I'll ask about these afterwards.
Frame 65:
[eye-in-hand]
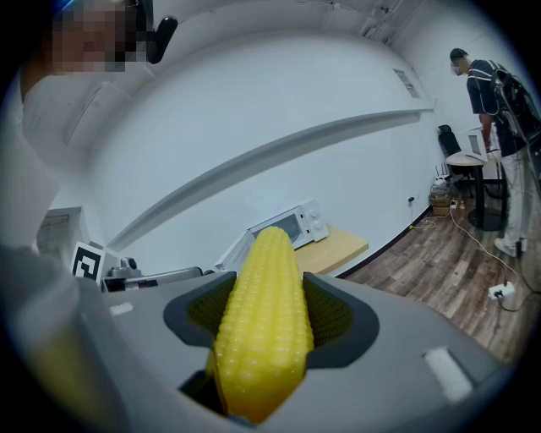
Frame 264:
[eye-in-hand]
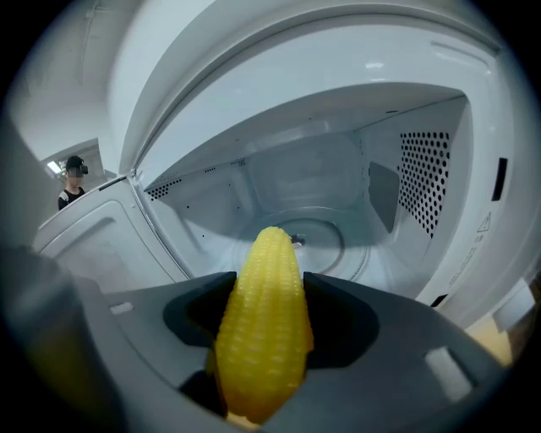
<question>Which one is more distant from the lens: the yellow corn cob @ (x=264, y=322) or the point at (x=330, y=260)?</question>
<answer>the point at (x=330, y=260)</answer>
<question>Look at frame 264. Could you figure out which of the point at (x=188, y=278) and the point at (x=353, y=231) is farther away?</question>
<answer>the point at (x=353, y=231)</answer>
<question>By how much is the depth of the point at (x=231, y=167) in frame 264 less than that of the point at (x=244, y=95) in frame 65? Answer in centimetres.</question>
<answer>58 centimeters</answer>
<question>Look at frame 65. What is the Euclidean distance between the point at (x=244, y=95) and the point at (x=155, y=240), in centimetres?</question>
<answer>175 centimeters</answer>
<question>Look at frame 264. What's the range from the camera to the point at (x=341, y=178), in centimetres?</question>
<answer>26 centimeters</answer>
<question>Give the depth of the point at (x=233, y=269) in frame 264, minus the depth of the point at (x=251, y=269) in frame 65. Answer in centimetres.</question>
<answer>11 centimeters</answer>
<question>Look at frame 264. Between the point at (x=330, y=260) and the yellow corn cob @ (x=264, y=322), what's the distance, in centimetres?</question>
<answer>16 centimeters</answer>
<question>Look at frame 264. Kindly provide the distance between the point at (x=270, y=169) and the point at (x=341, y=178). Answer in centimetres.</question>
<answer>18 centimeters</answer>
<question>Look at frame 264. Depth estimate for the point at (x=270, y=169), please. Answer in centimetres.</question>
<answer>33 centimeters</answer>
